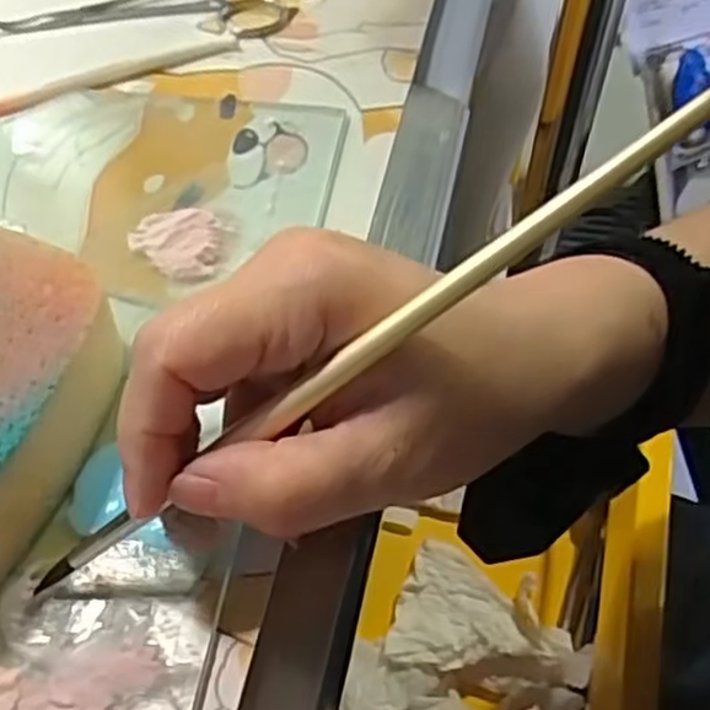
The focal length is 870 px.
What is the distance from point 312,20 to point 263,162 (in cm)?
9.6

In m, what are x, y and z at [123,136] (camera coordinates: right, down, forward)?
(-0.088, -0.080, 0.340)

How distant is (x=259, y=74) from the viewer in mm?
366

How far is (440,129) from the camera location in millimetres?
366

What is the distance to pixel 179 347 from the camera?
0.184 metres

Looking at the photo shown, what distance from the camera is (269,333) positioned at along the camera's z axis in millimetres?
186

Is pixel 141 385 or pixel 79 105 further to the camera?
pixel 79 105

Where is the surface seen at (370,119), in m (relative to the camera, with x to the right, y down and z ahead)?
(0.005, -0.086, 0.349)

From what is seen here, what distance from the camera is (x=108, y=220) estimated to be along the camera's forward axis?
0.313 m

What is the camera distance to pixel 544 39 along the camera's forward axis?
517 millimetres

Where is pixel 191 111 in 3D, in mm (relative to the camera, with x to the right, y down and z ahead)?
(-64, -91, 348)

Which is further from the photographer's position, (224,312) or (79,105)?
(79,105)

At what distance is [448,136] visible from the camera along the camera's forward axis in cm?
36.5

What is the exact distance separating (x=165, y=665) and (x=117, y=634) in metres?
0.016

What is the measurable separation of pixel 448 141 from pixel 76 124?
145mm

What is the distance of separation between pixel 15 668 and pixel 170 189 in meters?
0.181

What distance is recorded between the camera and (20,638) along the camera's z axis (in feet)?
0.686

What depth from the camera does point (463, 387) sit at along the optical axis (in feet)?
0.653

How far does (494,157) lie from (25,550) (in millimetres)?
370
